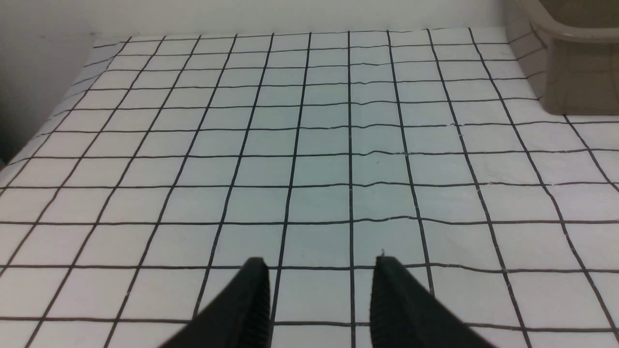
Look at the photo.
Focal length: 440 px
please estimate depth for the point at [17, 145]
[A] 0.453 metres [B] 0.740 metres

B

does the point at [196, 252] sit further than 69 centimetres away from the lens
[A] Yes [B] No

B

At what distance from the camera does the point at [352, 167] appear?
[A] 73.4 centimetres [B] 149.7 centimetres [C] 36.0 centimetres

C

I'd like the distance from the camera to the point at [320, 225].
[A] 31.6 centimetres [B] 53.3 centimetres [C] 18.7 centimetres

A

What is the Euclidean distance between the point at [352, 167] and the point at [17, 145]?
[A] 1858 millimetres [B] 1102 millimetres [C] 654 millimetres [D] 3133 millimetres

C

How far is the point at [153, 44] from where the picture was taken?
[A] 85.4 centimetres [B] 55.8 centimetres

B

